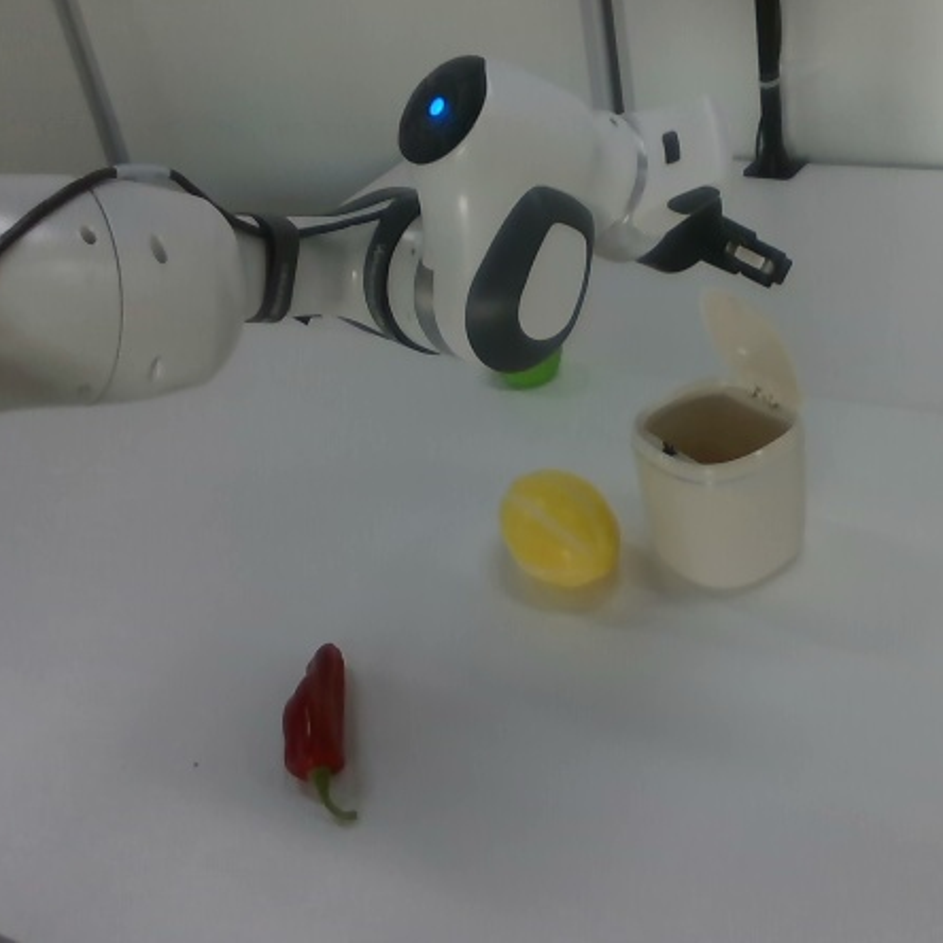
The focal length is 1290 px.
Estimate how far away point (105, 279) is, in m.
0.571
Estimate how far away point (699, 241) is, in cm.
87.4
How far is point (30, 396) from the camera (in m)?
0.578
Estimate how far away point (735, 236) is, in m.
0.893
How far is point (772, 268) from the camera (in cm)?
89.8
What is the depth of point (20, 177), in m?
0.582
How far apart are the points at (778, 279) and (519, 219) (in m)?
0.304
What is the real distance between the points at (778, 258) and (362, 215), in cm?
28.7
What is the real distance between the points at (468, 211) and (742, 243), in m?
0.237
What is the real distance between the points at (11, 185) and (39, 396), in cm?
9.3
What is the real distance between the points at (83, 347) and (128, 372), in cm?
2.5
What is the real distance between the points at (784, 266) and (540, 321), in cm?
29.0
